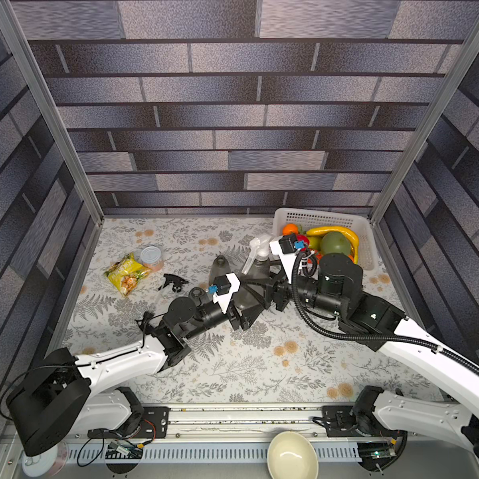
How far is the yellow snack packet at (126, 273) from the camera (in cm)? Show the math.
Endpoints: (114, 284), (139, 262)
True size ≈ 11.0 cm
Size in the image = √((139 - 114)² + (284 - 262)²) = 33 px
Focal length ≈ 290 px
Distance = focal length × true size / size in the image = 290 × 11.0 / 33 = 96.7 cm
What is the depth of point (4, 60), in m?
0.739
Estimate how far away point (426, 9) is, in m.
0.733
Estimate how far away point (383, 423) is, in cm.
62.4
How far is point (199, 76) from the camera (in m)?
0.857
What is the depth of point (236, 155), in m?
1.059
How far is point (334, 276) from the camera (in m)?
0.481
